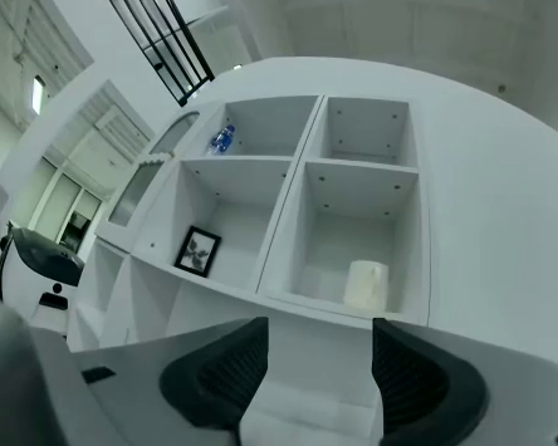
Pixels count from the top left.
<question>Where along the depth axis is the spot at [469, 127], counting from the camera?</question>
<answer>0.551 meters</answer>
<question>Looking at this photo, what's the depth of the spot at [260, 289]?</question>
<answer>0.324 meters</answer>
<question>the camera and the spot at [216, 322] less than 0.3 meters apart? Answer yes or no.</question>
<answer>No</answer>
<question>Less than 0.2 meters between the lens and the spot at [404, 151]? Answer yes or no.</question>
<answer>No</answer>
<question>Who is nearer to the camera, the spot at [401, 260] or the spot at [458, 122]?</question>
<answer>The spot at [401, 260]</answer>
<question>How far away from the viewer does the spot at [302, 269] sit?</question>
<answer>0.529 meters</answer>
